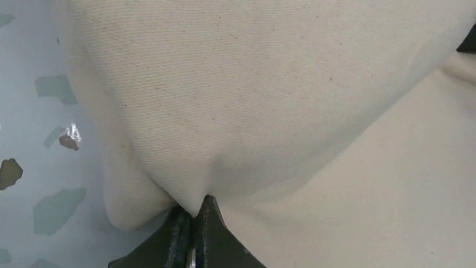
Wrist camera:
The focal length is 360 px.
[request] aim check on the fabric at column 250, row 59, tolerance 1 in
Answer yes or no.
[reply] No
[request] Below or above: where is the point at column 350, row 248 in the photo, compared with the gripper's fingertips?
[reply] Below
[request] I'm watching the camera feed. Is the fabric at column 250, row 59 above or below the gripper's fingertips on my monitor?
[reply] Above
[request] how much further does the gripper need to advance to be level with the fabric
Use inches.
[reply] 1.1 in
